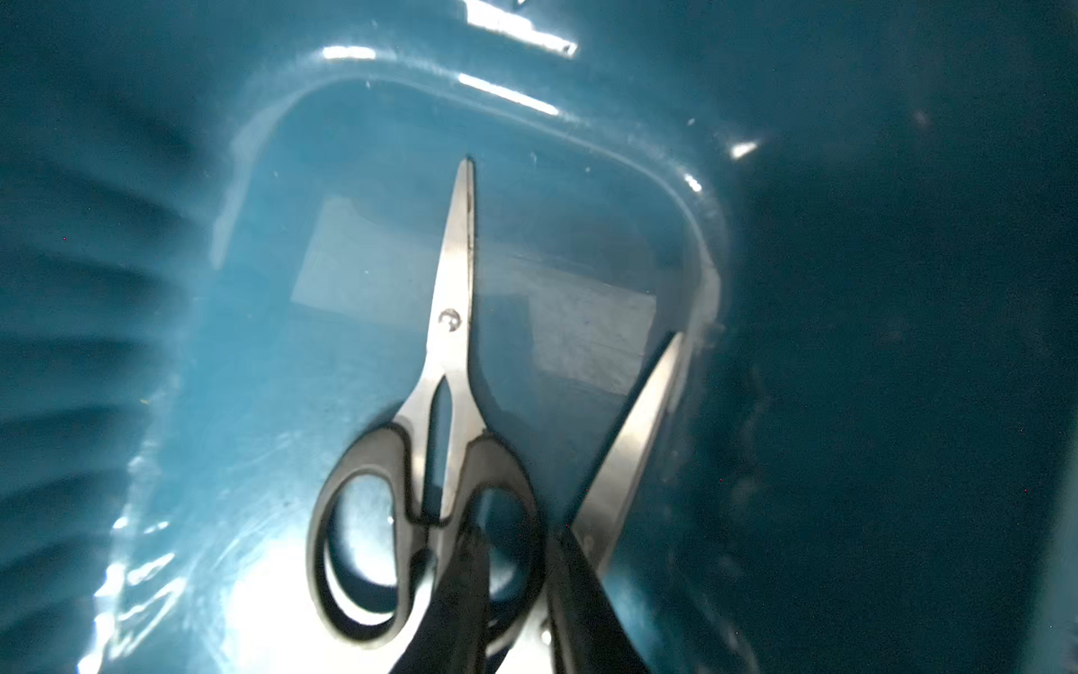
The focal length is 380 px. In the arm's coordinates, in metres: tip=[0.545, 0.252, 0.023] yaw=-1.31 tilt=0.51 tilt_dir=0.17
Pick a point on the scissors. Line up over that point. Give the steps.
Scissors: at (387, 455)
Where the gripper would land: (525, 547)
Offset right in the picture ~ -0.033 m
Offset up in the picture ~ 0.022 m
Picture right, in the arm's axes = (cos(yaw), sin(yaw)) = (cos(-1.31), sin(-1.31)) = (0.258, -0.966)
Picture up, in the arm's axes = (-sin(yaw), cos(yaw)) = (0.966, 0.258)
Move = offset right * picture right + offset up * picture up = -0.033 * (0.258, -0.966) + 0.022 * (0.966, 0.258) = (0.013, 0.038) m
New position = tip + move = (0.545, 0.252) + (0.013, 0.038) = (0.558, 0.290) m
Distance to move = sqrt(0.013**2 + 0.038**2) = 0.040 m
Lined up to begin with (within 0.02 m)? 0.040 >= 0.02, so no
